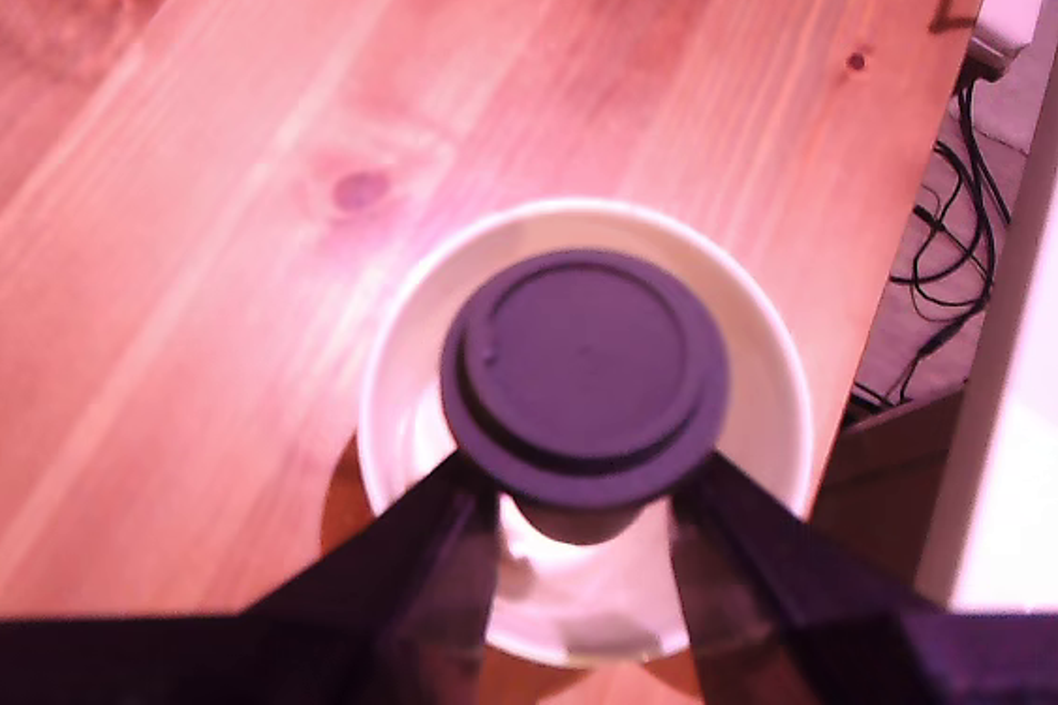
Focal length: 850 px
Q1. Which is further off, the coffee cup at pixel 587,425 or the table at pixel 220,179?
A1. The table, it's more distant.

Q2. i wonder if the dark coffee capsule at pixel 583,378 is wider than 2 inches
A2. no

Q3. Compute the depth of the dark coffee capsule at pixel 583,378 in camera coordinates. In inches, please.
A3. That's 4.0 inches.

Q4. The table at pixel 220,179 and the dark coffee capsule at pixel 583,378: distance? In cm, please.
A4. I get 16.2 centimeters.

